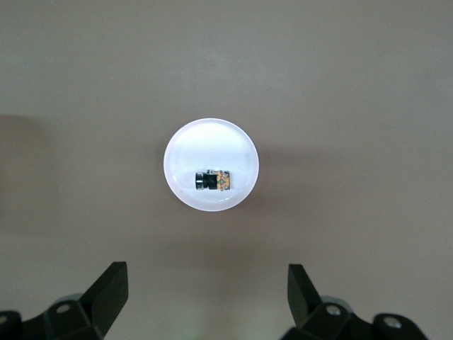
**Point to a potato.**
I don't see the potato anywhere in the frame.

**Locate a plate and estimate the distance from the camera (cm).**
(x=211, y=145), 53.6 centimetres

